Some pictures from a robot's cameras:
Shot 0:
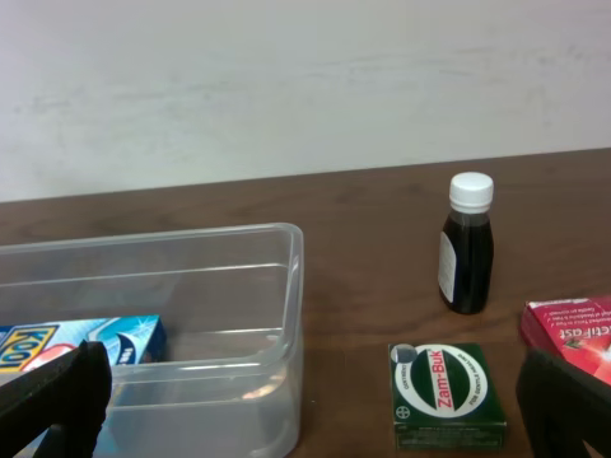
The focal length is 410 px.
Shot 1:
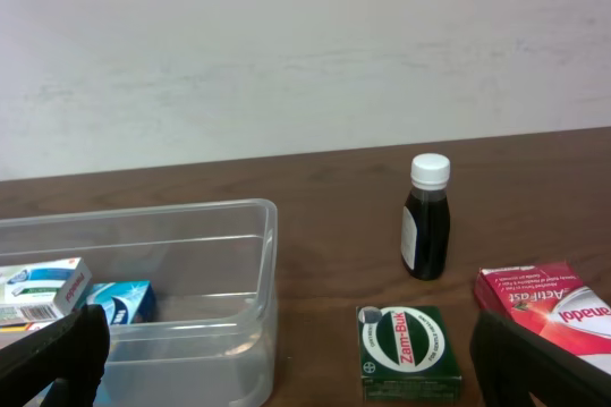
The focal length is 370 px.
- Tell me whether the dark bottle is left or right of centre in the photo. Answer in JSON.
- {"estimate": "right"}
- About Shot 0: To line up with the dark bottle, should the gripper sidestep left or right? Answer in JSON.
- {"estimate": "right"}
